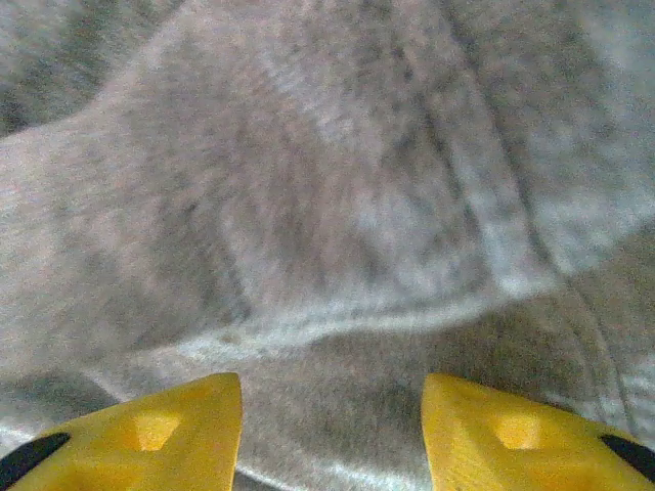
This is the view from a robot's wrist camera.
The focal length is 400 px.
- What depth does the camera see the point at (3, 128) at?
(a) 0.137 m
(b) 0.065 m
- a
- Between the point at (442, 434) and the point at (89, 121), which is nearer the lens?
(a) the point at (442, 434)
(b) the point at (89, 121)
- a
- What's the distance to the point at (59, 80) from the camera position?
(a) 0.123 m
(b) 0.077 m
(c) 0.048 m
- a
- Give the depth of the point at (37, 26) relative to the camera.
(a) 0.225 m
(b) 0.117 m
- b
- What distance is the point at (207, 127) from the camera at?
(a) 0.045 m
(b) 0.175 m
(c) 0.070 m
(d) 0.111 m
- d
